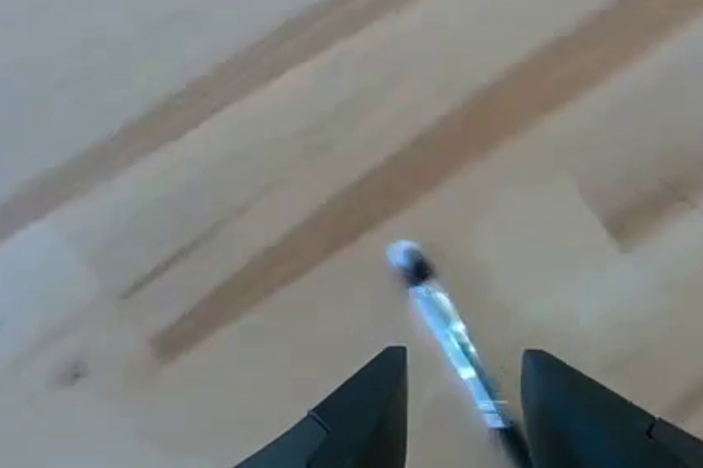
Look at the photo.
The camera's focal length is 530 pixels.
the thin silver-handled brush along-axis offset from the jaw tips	17 millimeters
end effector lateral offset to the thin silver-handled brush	14 millimeters to the left
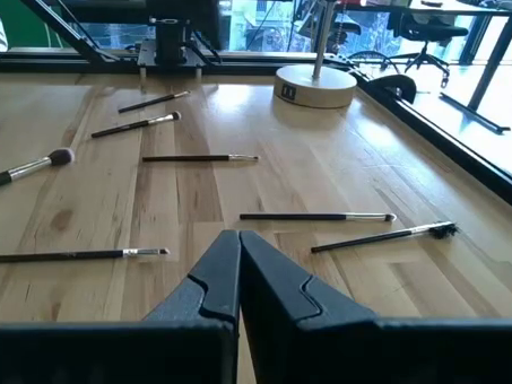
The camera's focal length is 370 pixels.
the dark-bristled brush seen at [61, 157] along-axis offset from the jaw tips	306 millimeters
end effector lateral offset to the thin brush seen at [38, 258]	150 millimeters to the left
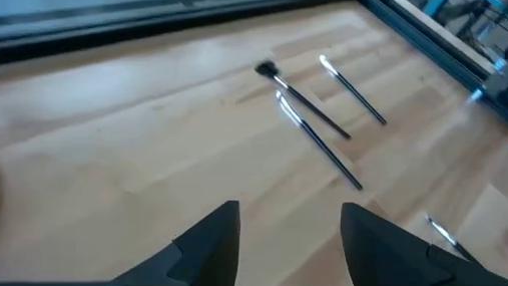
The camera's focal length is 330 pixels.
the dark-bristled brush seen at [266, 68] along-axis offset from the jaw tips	353 millimeters
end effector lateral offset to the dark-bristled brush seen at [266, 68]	13 millimeters to the left
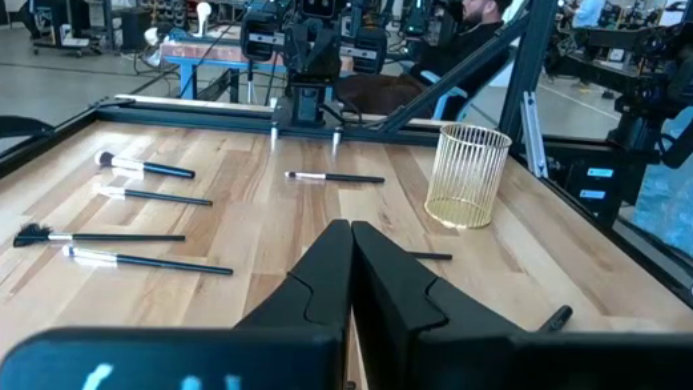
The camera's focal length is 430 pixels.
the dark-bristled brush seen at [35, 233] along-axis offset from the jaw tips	266 millimeters
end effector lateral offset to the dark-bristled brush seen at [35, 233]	281 millimeters to the left
